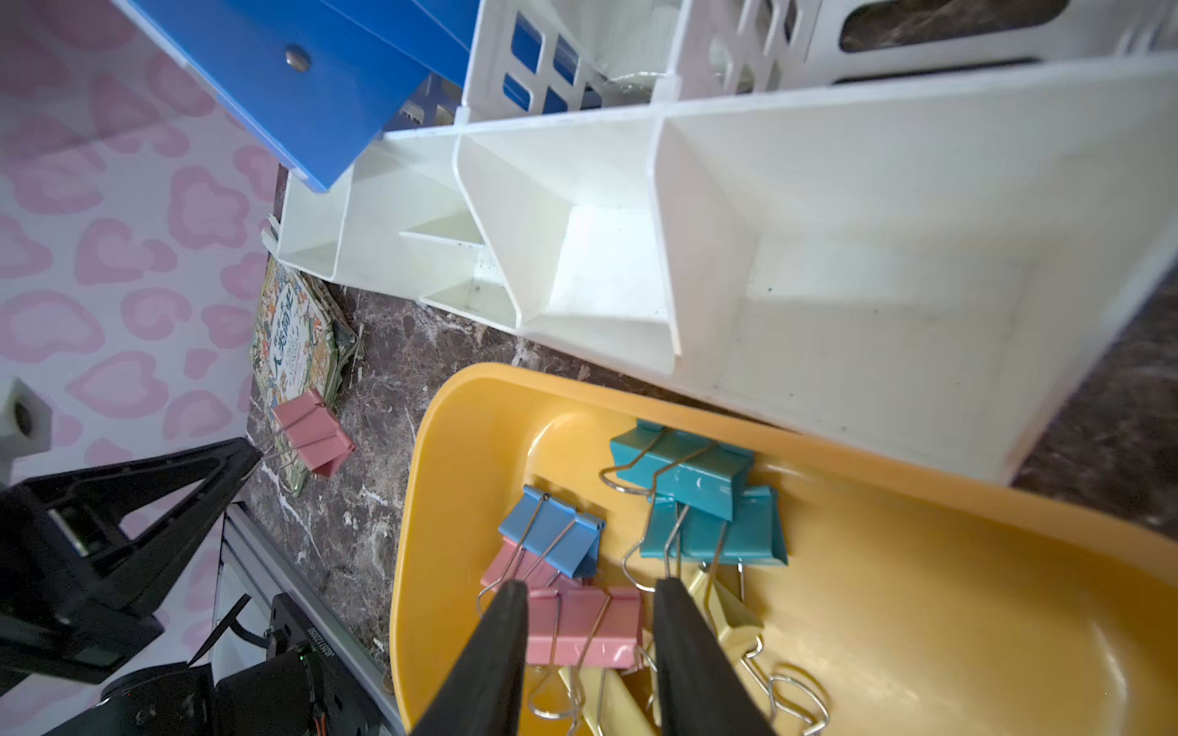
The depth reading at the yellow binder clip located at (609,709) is 17cm.
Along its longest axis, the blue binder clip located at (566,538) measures 5cm.
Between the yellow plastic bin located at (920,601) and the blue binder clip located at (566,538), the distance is 13cm.
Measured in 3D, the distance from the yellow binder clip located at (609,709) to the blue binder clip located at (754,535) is 10cm.
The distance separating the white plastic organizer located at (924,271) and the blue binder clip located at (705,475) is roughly 9cm.
